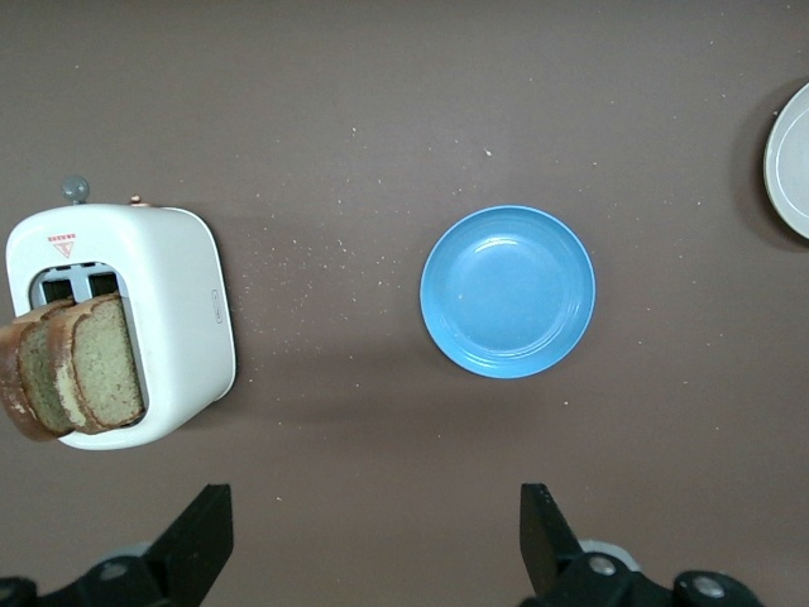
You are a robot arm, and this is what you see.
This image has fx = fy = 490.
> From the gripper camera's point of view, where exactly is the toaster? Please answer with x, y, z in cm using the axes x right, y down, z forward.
(-21.6, -0.4, 45.6)
